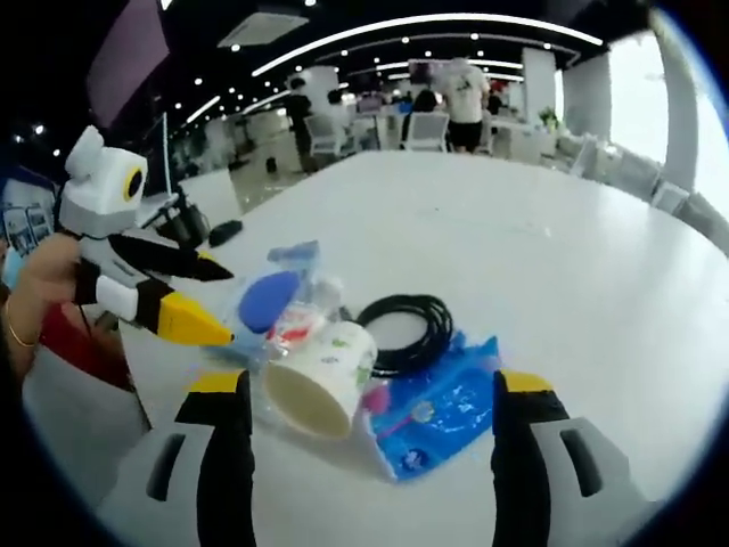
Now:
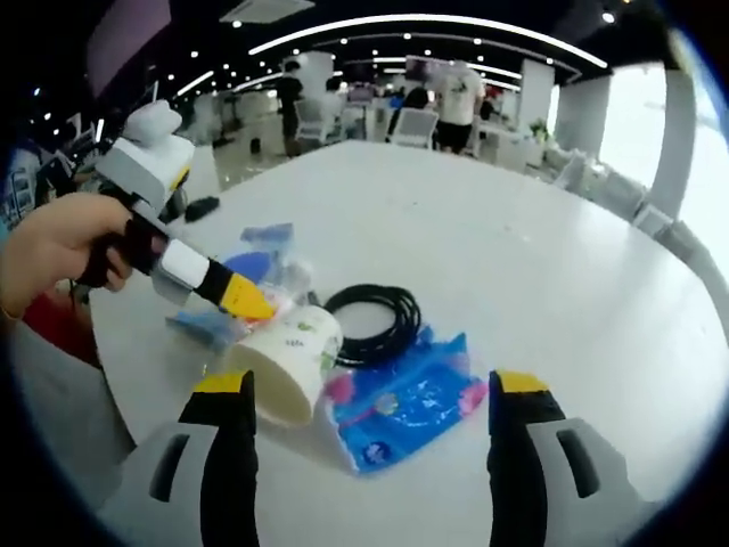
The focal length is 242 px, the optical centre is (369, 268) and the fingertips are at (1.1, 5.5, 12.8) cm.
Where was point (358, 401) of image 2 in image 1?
[394, 411]
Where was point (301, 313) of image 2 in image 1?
[334, 330]
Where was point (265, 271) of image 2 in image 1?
[295, 290]
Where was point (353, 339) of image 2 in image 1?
[387, 350]
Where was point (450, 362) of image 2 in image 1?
[483, 366]
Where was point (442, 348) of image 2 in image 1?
[474, 352]
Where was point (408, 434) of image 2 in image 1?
[445, 440]
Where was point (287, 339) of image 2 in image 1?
[322, 356]
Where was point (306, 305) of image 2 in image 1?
[339, 321]
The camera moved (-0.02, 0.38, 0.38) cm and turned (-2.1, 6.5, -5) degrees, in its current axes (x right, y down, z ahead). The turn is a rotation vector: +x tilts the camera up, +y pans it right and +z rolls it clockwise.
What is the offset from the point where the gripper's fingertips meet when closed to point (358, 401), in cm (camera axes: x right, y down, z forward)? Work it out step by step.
Match in image 1: (394, 411)
Lens distortion: too large to triangulate
Depth ≈ 15.4 cm
Right of the camera ≈ -0.8 cm
Down from the camera ≈ 9.5 cm
Offset = (right, down, depth) − fingertips = (-0.8, 9.5, 15.4) − (1.1, 5.5, 12.8) = (-1.9, 4.0, 2.6) cm
Between the fingers? no
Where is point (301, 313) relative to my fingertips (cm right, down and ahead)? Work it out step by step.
Match in image 1: (334, 330)
Lens distortion: small
Without the rotation = (334, 330) rotated by (2.1, -6.5, 5) degrees = (301, 317)
Parallax in y = 317 − 313 = 4 px, too small to triangulate
Depth ≈ 17.7 cm
Right of the camera ≈ -5.2 cm
Down from the camera ≈ 3.4 cm
Offset = (right, down, depth) − fingertips = (-5.2, 3.4, 17.7) − (1.1, 5.5, 12.8) = (-6.3, -2.1, 4.9) cm
Between the fingers? no
